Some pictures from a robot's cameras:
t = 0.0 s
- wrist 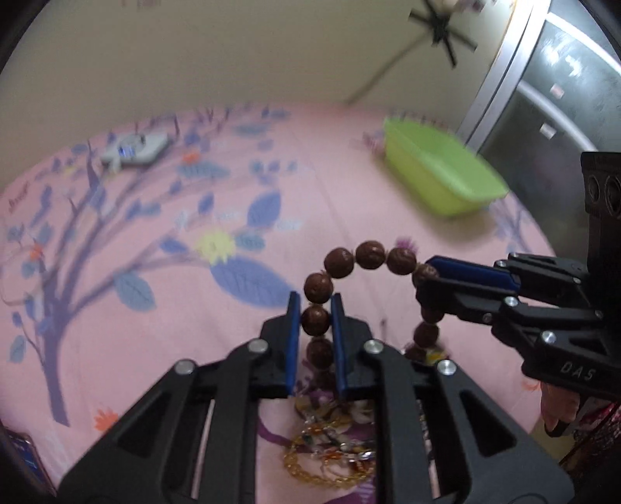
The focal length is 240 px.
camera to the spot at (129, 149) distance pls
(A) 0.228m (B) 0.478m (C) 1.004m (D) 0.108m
(A) 0.228m
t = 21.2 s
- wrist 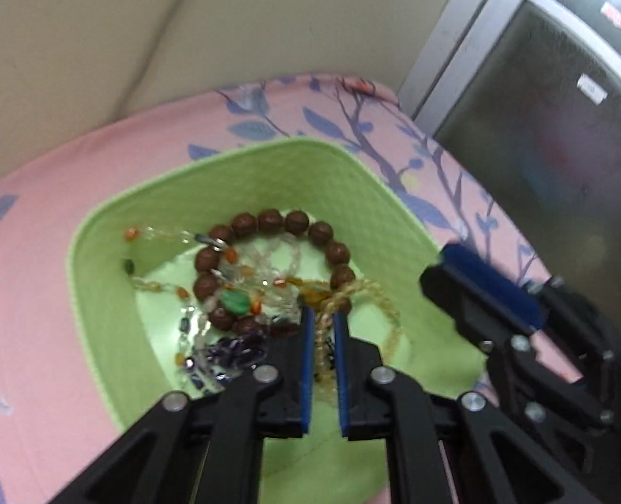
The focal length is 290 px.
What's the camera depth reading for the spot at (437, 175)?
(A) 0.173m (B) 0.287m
(B) 0.287m
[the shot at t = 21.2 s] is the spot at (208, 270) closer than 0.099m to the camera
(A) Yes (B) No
(B) No
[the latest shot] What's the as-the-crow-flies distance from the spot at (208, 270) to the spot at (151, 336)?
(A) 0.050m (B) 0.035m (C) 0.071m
(A) 0.050m
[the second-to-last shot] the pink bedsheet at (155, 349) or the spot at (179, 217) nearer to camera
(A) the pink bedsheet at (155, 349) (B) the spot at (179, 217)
(A) the pink bedsheet at (155, 349)
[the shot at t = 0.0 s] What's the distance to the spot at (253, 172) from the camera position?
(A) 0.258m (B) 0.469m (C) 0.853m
(A) 0.258m
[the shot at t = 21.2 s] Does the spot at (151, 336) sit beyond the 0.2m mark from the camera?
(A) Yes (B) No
(B) No
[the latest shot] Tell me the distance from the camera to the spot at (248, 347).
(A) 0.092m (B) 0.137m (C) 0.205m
(B) 0.137m
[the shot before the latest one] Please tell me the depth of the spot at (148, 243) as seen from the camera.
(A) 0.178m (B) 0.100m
(A) 0.178m
